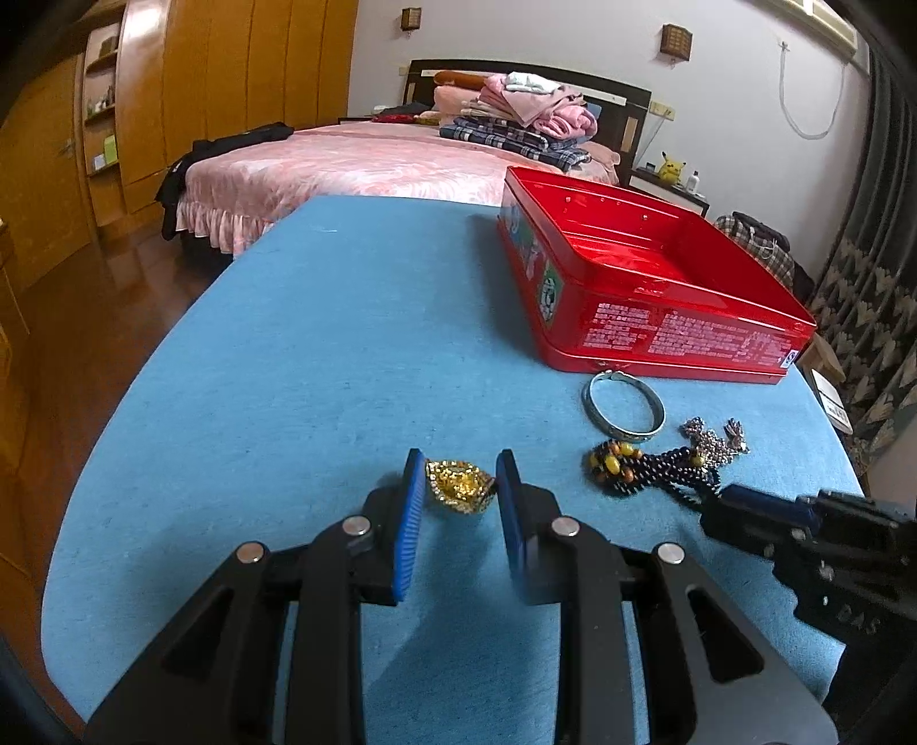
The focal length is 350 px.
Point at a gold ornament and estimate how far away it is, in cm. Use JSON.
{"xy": [459, 486], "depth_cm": 12.1}
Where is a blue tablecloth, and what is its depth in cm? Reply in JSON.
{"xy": [321, 356], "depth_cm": 18.2}
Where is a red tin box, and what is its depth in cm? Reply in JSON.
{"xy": [677, 333], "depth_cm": 17.5}
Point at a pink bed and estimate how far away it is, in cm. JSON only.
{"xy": [356, 167], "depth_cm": 66.8}
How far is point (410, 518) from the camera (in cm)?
8.8
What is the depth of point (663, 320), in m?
0.168
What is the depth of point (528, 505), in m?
0.087
